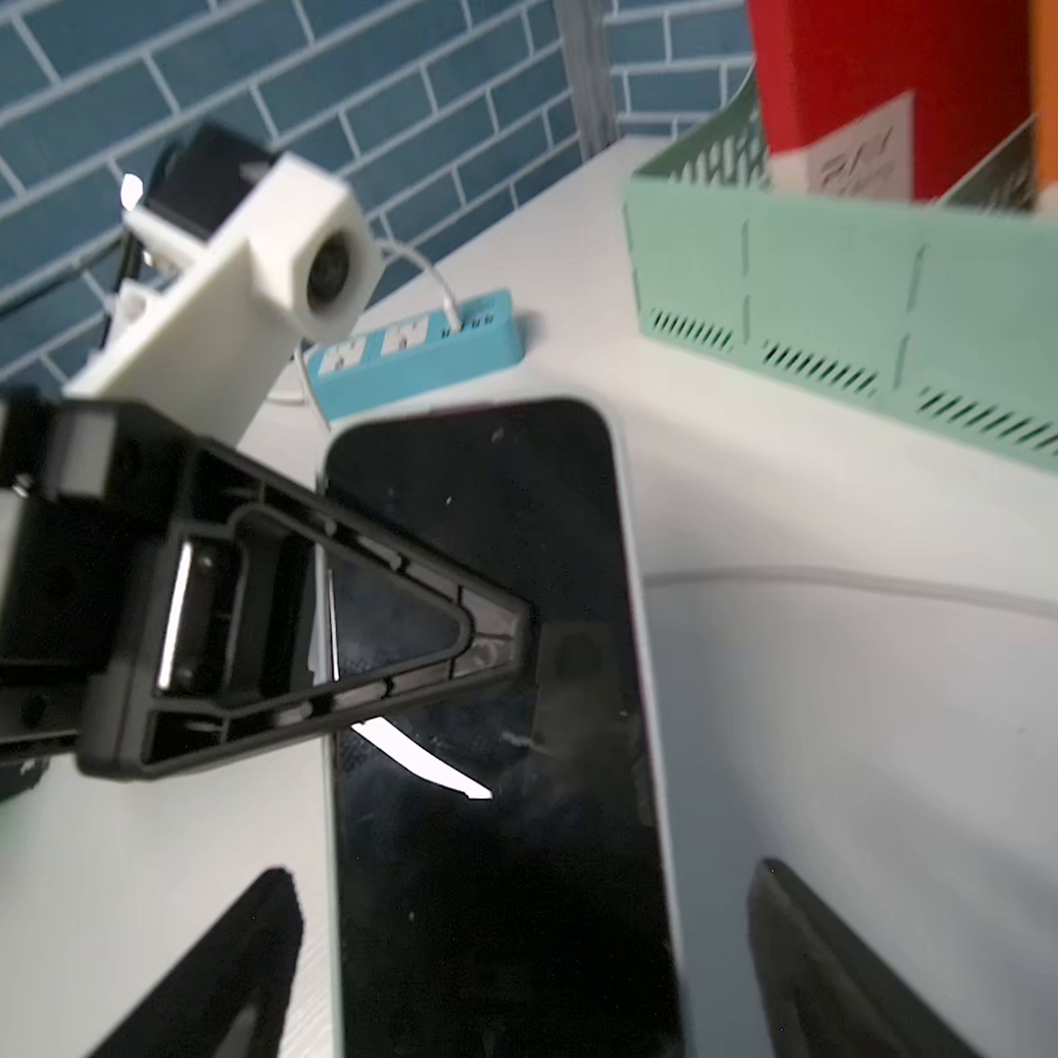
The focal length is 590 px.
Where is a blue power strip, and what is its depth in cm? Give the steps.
Location: (396, 361)
Edges: (312, 387), (515, 324)
Size in the image = √((515 − 312)² + (387 − 324)²) = 213 px
Real size ≈ 15.3 cm
Depth = focal length × real size ÷ size in the image = 590 × 15.3 ÷ 213 = 42.4 cm
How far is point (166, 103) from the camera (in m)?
0.453
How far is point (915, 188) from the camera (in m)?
0.273
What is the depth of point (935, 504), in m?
0.248
